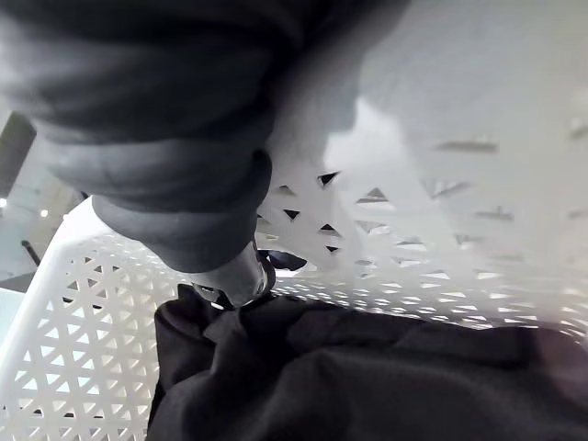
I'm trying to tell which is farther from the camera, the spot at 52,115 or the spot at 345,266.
spot at 345,266
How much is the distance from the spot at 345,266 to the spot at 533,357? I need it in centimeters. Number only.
10
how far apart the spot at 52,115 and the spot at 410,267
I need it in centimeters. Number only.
11
